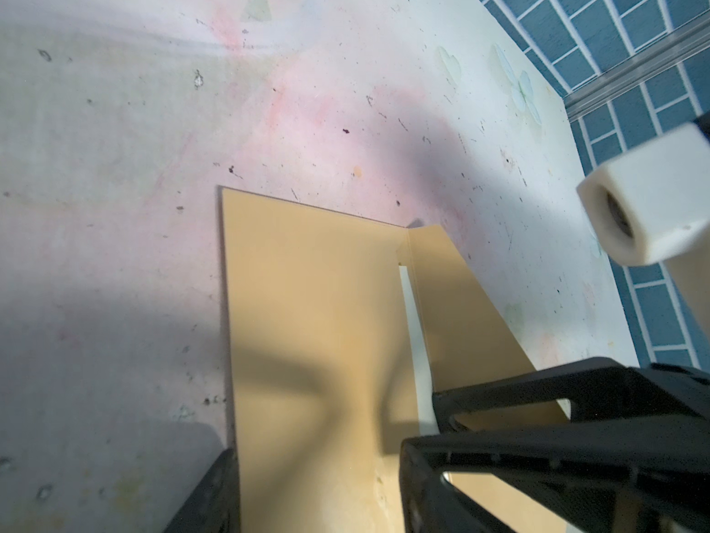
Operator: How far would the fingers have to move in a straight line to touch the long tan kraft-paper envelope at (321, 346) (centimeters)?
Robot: 4.1 cm
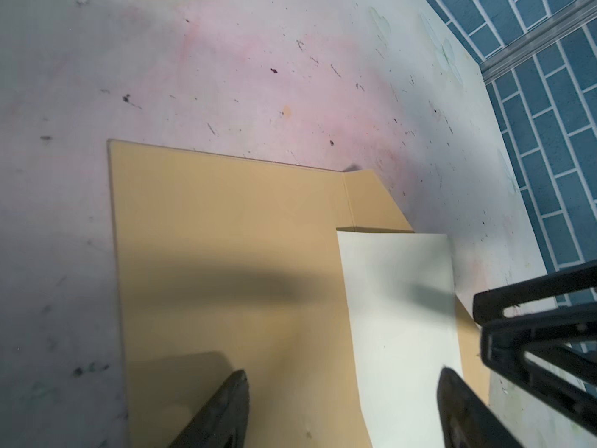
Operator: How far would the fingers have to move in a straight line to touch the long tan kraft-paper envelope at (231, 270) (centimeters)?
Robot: 5.4 cm
